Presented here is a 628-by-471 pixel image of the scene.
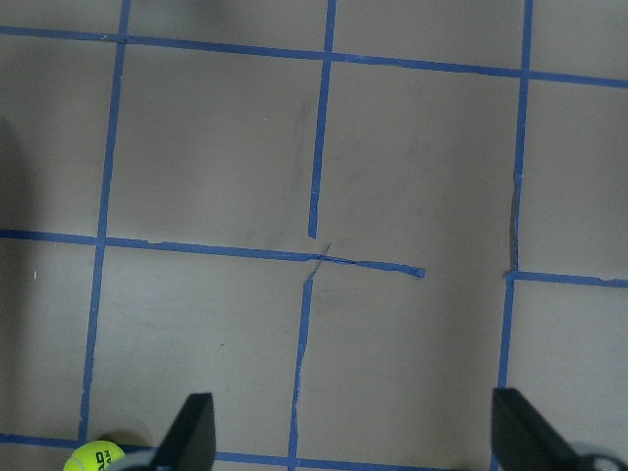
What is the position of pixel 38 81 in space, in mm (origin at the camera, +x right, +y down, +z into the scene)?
(-324, -182, 532)

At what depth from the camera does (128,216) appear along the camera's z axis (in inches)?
20.92

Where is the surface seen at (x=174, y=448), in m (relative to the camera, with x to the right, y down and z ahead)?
(-0.035, 0.053, 0.113)

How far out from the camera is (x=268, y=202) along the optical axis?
53.4 centimetres

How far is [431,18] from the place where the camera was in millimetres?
540

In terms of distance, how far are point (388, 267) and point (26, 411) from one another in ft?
1.49

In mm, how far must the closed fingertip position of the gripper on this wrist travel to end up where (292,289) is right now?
375

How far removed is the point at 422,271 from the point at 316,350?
0.15 meters

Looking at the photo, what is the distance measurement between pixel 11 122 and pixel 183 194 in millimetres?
219

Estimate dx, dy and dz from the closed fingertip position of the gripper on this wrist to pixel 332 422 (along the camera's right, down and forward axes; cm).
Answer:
(0.8, 15.8, 37.1)

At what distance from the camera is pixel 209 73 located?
1.755 ft

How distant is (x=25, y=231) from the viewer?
0.53 m

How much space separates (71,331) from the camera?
1.733ft

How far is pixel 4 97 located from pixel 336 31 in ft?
1.30

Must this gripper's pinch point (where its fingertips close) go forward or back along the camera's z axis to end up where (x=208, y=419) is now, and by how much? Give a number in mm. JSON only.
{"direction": "back", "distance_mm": 21}

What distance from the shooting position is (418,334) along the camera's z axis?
1.754 ft

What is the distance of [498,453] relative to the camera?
14.0 cm

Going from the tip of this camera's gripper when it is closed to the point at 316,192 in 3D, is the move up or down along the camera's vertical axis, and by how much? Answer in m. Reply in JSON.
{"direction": "up", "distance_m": 0.110}

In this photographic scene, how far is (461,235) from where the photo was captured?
1.761 feet

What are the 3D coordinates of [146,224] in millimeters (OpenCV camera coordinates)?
(-197, -15, 532)

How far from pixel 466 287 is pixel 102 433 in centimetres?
45.7

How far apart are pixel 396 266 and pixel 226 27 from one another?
0.34 metres
